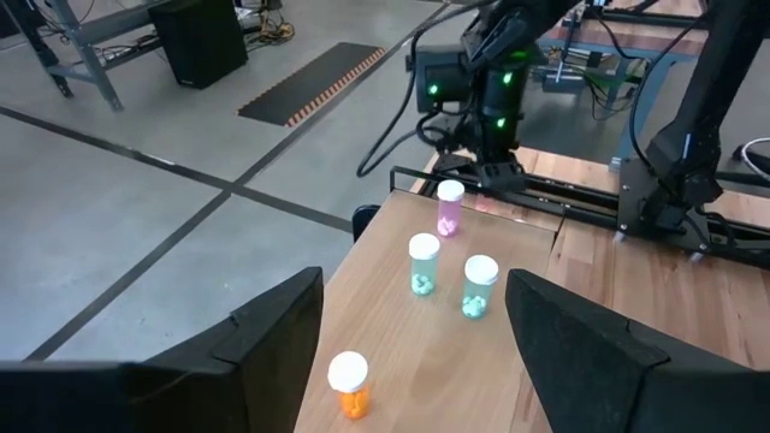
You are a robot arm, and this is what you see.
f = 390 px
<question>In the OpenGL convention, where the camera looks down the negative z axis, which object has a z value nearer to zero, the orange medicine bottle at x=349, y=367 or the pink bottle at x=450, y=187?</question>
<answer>the orange medicine bottle</answer>
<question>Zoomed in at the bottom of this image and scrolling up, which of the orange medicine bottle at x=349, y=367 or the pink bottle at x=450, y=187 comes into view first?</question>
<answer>the orange medicine bottle</answer>
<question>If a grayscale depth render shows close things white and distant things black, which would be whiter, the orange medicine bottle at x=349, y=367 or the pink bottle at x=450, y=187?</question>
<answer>the orange medicine bottle</answer>
